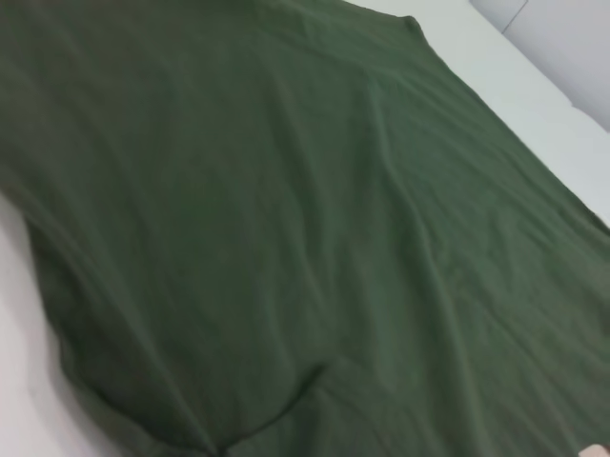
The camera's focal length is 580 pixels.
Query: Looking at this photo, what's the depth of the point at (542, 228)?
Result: 459 mm.
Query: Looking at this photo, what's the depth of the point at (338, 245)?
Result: 306 mm.
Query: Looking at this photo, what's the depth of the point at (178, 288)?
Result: 232 mm.
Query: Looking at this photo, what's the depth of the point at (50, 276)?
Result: 204 mm.
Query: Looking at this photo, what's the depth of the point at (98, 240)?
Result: 220 mm.
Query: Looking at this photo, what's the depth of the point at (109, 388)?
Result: 185 mm.
